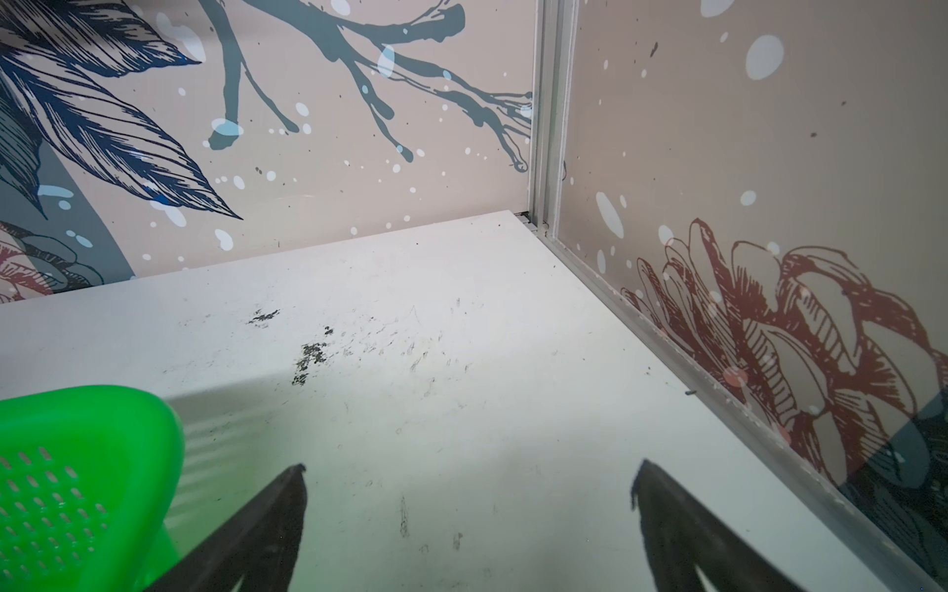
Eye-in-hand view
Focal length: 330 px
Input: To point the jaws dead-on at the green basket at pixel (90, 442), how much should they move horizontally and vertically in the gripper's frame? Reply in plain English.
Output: It's 0.164 m left and 0.032 m down.
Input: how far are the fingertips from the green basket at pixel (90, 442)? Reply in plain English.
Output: Something like 0.172 m.
